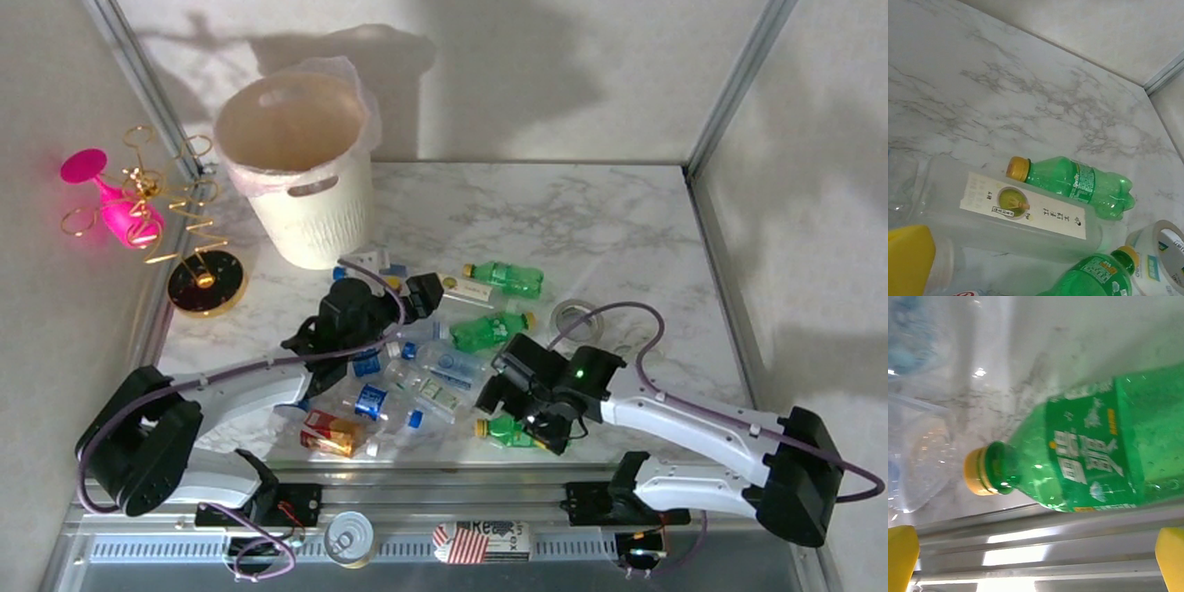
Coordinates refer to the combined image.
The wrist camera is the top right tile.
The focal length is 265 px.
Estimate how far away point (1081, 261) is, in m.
0.269
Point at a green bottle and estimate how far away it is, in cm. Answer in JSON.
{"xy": [1077, 183], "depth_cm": 29.2}
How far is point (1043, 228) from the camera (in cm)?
22.9
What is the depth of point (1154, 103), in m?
0.802
